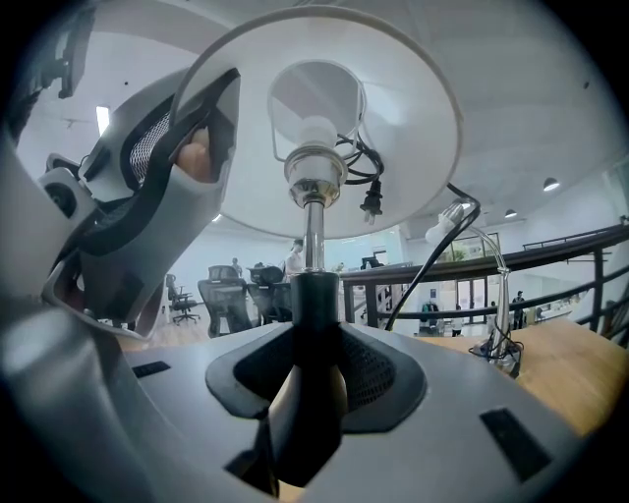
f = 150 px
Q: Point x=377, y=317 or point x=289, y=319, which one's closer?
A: Point x=377, y=317.
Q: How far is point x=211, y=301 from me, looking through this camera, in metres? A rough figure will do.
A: 1.2 m.
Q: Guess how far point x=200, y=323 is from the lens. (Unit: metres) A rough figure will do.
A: 2.6 m.
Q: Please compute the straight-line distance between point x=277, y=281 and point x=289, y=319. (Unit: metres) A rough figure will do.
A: 0.4 m.
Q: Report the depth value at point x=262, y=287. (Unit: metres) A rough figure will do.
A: 1.2 m.
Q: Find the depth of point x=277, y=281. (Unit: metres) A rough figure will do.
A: 1.2 m.
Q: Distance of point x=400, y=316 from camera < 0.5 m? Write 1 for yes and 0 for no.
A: 0
